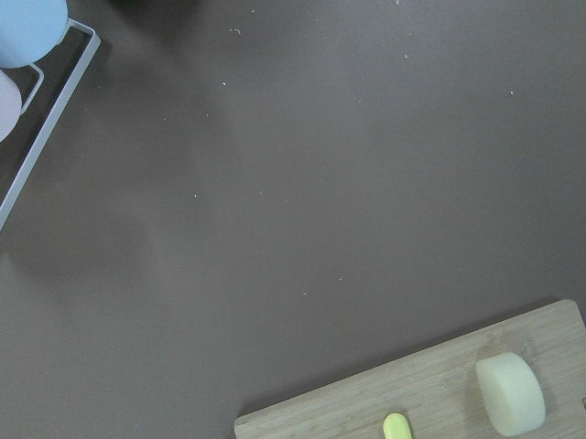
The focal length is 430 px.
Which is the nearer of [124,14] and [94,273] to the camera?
[94,273]

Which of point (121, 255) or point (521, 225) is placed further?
point (521, 225)

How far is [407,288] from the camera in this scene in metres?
0.394

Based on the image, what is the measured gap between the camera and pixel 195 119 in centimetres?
39.5

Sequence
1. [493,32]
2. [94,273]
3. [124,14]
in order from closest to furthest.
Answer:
[94,273], [124,14], [493,32]

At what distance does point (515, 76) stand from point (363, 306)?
27.9 cm

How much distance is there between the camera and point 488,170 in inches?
16.33

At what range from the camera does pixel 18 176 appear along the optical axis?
36.5cm

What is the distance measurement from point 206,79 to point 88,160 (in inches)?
5.15

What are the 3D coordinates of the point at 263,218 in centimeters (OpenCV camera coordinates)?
(-2.8, -0.4, 39.0)

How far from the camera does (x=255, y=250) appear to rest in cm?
38.6

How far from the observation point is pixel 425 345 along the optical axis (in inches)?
15.29

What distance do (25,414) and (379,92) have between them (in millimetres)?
425

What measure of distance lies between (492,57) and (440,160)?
12.3 cm

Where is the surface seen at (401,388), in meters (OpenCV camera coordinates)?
(0.093, 0.143, 0.367)

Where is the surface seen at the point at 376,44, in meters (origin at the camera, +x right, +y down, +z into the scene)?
(0.082, -0.175, 0.420)

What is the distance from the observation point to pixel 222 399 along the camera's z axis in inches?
14.49

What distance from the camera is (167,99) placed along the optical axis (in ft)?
1.297

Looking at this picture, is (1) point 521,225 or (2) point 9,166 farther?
(1) point 521,225

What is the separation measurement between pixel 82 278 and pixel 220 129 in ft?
0.589

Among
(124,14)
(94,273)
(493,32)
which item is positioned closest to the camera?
(94,273)

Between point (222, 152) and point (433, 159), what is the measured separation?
7.92 inches

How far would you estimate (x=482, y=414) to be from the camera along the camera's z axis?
1.212 ft
